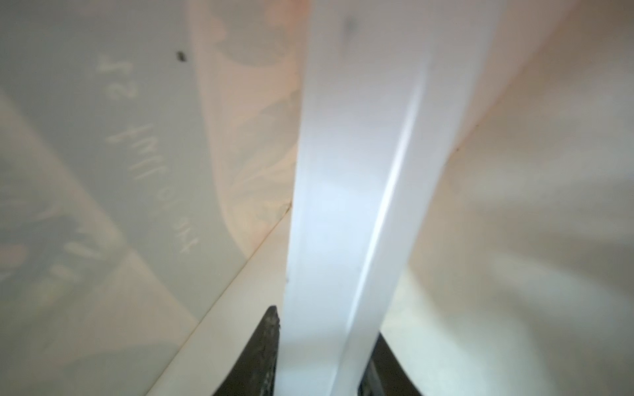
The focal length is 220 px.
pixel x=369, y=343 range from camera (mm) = 72
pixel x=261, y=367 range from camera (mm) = 66
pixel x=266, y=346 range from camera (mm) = 72
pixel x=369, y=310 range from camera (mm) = 76
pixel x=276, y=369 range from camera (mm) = 79
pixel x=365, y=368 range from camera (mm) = 75
